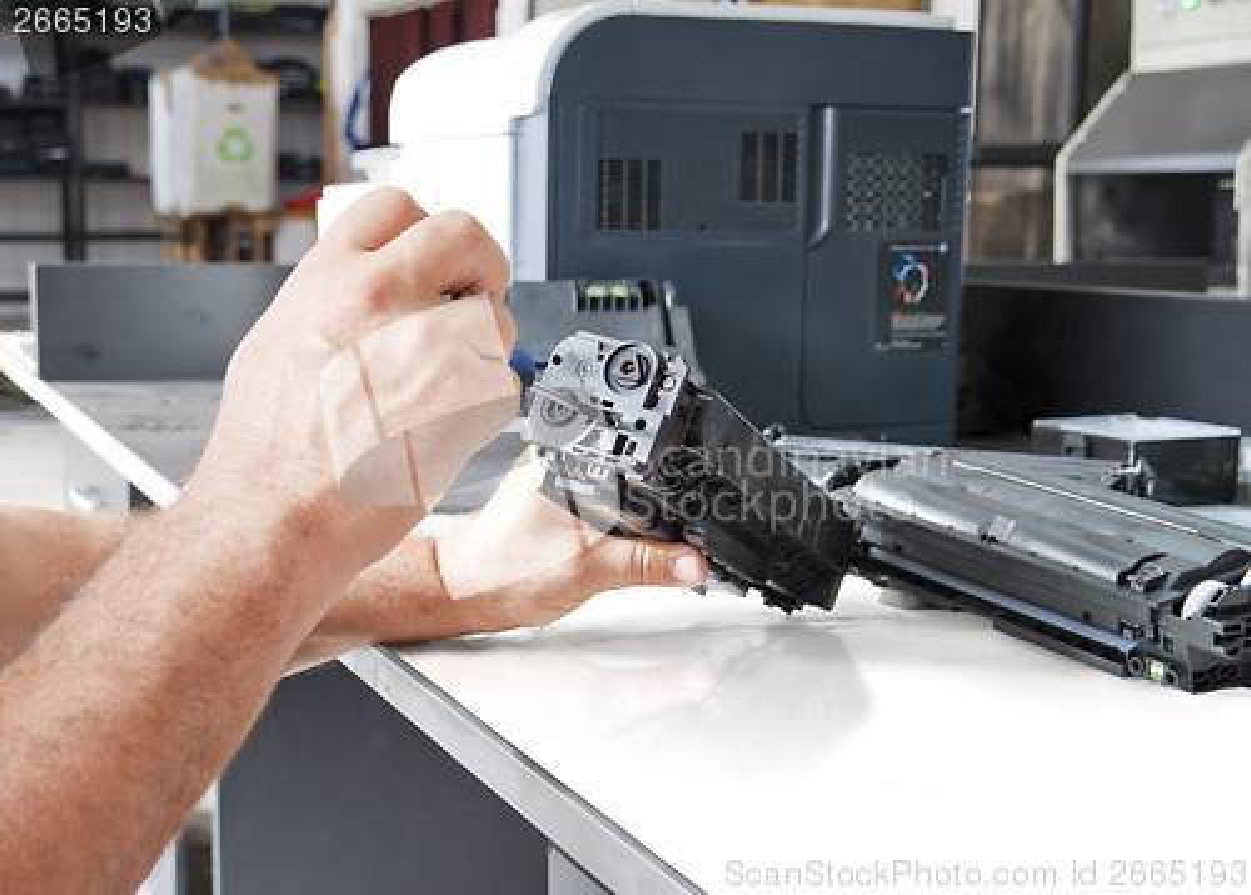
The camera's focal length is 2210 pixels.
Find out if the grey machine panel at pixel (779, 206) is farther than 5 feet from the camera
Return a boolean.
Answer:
True
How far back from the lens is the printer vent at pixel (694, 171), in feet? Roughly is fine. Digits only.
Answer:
7
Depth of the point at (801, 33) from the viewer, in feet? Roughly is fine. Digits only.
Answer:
7
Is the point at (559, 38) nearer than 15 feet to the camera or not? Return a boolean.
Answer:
True
